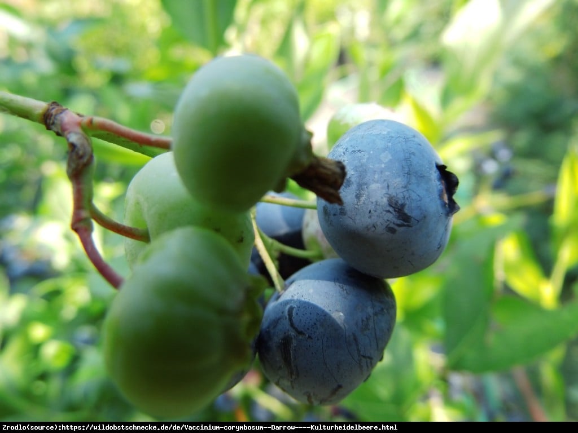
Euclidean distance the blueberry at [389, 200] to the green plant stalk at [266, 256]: 0.016 m
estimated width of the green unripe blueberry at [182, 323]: 0.014 m
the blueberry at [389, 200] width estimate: 0.015 m
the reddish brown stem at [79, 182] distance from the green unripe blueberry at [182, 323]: 0.016 m
